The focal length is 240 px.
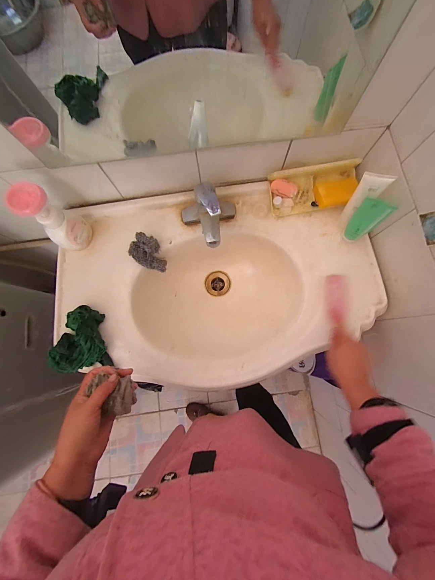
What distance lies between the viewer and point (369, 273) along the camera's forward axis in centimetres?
55.8

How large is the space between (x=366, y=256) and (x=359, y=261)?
0.068ft

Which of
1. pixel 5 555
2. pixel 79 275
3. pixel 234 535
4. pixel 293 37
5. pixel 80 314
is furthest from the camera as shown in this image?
pixel 293 37

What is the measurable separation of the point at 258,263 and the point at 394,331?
36.2 centimetres

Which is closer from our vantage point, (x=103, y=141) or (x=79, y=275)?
(x=79, y=275)

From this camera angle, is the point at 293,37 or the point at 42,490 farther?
the point at 293,37

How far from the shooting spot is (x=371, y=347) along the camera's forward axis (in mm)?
603

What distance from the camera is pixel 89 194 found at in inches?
23.31

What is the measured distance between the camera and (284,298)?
61.1 cm

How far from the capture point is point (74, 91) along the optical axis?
0.644m

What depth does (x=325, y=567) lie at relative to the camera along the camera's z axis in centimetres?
15.7

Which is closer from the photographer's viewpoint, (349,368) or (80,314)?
(349,368)

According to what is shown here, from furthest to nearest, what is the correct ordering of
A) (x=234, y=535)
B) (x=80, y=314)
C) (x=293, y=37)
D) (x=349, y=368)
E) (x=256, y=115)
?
(x=293, y=37), (x=256, y=115), (x=80, y=314), (x=349, y=368), (x=234, y=535)

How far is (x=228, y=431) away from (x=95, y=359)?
0.319 m

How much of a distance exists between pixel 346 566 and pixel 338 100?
75.9 centimetres

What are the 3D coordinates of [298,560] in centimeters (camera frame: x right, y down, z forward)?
(5.3, 17.6, 16.1)

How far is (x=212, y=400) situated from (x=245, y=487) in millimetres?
1143

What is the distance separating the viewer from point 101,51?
5.921 feet

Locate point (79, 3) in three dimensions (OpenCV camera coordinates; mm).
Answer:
(-322, -668, 542)

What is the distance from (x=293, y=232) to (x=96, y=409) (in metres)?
0.540

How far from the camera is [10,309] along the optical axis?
0.694 m

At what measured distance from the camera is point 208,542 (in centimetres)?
17.6

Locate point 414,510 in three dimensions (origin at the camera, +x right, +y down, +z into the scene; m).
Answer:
(0.224, 0.250, 0.273)
